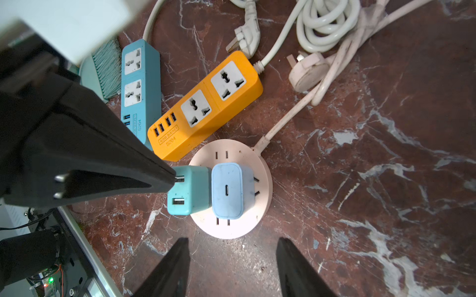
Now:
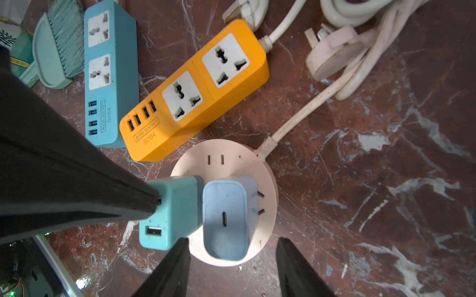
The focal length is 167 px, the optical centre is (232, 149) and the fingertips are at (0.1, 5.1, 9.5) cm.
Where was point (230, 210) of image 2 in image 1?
[231, 183]
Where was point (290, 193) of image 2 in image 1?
[282, 181]
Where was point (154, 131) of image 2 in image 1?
[174, 135]
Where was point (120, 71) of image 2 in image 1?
[148, 91]
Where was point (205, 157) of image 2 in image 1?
[214, 153]
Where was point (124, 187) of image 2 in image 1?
[153, 164]
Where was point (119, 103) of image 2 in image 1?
[147, 115]
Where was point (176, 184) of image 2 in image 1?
[194, 168]
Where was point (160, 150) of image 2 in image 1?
[178, 151]
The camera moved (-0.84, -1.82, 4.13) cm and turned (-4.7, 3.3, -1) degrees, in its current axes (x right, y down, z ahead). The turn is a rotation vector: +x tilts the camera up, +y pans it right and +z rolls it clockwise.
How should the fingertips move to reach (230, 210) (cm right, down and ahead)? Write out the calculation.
Match in image 1: (231, 183)
Lens distortion: small
Without the rotation = (231, 183) rotated by (4.7, -3.3, 1) degrees = (221, 169)
Parallax in y = 169 - 210 = -41 px
Pixels from centre = 169 - 149 = 20 px
Depth = (focal length * move down - pixels from centre * move ahead) / parallax = (167 * (-1.82) - 20 * 4.13) / (-41) = (-303.94 - 82.6) / (-41) = -386.54 / (-41) = 9.4 cm
Right of the camera ~ -0.1 cm
Down from the camera ~ 3.2 cm
Offset = (right, down, depth) - fingertips = (-0.1, 3.2, 9.4) - (0.1, 5.1, 9.5) = (-0.2, -1.9, -0.1) cm
Is that point where the fingertips would close? maybe
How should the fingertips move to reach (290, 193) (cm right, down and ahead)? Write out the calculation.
Match in image 1: (282, 181)
Lens distortion: small
Without the rotation = (282, 181) rotated by (4.7, -3.3, 1) degrees = (271, 167)
Parallax in y = 167 - 193 = -26 px
Pixels from centre = 167 - 149 = 18 px
Depth = (focal length * move down - pixels from centre * move ahead) / parallax = (167 * (-1.82) - 18 * 4.13) / (-26) = (-303.94 - 74.34) / (-26) = -378.28 / (-26) = 14.5 cm
Right of the camera ~ 5.0 cm
Down from the camera ~ 3.5 cm
Offset = (right, down, depth) - fingertips = (5.0, 3.5, 14.5) - (0.1, 5.1, 9.5) = (4.9, -1.6, 5.0) cm
Is that point where the fingertips would close? no
